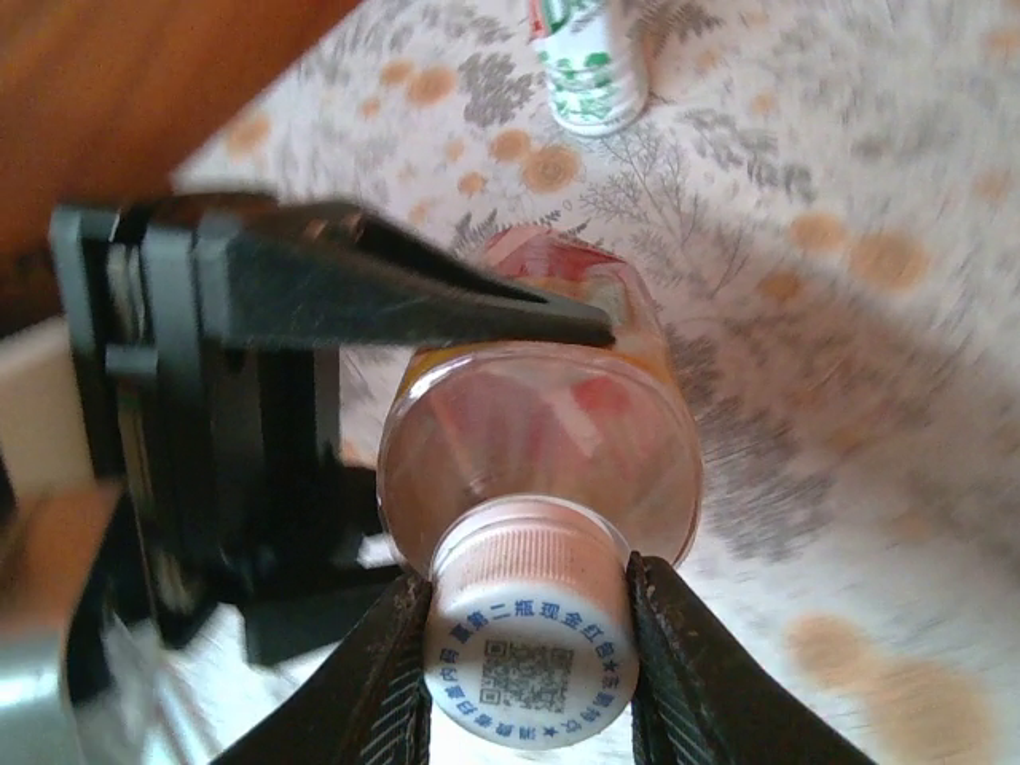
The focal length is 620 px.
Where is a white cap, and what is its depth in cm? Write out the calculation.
Location: (529, 636)
Opposite edges: (427, 623), (630, 623)
Span in the image = 630 - 427 = 203 px
Physical span ≈ 2.7 cm
Depth = focal length × physical span / span in the image = 620 × 2.7 / 203 = 8.2 cm
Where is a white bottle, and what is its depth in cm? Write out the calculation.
Location: (596, 70)
Opposite edges: (547, 74), (639, 46)
Span in the image = √((639 - 547)² + (74 - 46)²) = 96 px
Physical span ≈ 5.7 cm
Depth = focal length × physical span / span in the image = 620 × 5.7 / 96 = 36.8 cm
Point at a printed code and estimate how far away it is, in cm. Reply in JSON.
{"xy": [526, 676], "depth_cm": 7.9}
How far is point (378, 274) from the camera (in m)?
0.113
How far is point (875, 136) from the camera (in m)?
0.361
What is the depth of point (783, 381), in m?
0.322
